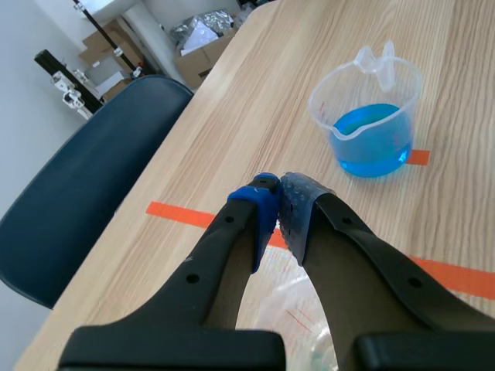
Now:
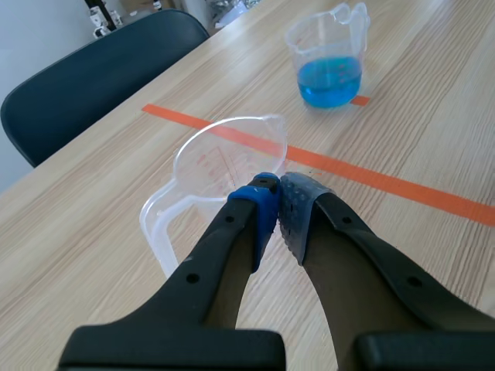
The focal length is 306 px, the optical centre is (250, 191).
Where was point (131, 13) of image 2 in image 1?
[93, 64]
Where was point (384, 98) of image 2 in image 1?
[447, 149]
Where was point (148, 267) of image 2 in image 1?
out of view
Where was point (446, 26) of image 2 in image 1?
[480, 27]
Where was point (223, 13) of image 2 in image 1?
[185, 38]
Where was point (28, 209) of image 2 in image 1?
out of view
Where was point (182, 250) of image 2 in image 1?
out of view
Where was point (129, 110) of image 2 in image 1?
[133, 214]
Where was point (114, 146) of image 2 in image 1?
[131, 271]
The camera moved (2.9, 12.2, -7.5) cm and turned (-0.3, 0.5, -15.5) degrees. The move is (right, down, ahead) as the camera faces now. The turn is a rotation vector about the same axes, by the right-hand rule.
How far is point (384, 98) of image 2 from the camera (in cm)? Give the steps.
In image 1: (447, 149)
Lens distortion: small
Corrected for the turn = (447, 149) rotated by (0.3, -0.5, 15.5) degrees = (448, 201)
Shift in y = 201 - 98 = 103 px
Pixels from centre = 201 - 191 = 10 px
Depth = (focal length * move down - pixels from centre * move ahead) / shift = (306 * 12.2 - 10 * (-7.5)) / 103 = (3733.2 - (-75)) / 103 = 3808.2 / 103 = 37.0 cm
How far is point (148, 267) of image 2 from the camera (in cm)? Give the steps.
In image 1: out of view, so can't triangulate
Depth ~ 28.9 cm
